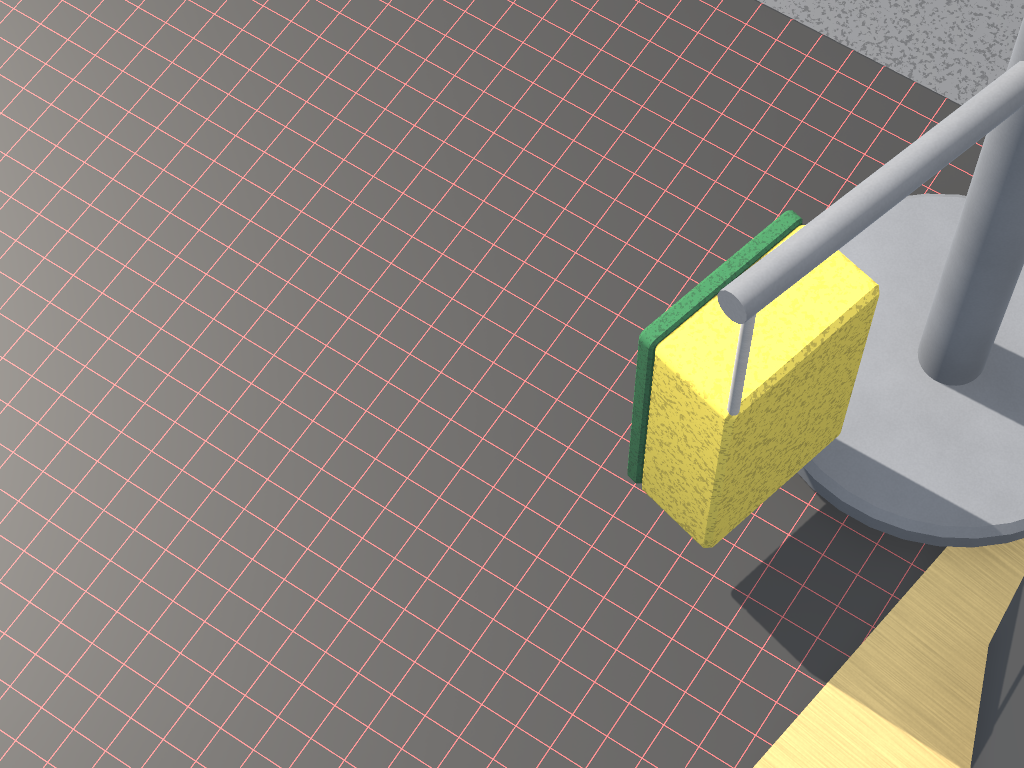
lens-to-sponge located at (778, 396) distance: 66 cm.
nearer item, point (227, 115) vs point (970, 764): Point (970, 764).
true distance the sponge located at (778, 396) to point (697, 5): 27 cm.
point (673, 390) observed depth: 66 cm.
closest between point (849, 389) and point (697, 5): Point (849, 389).
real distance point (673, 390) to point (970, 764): 18 cm.
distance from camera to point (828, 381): 69 cm.
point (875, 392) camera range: 79 cm.
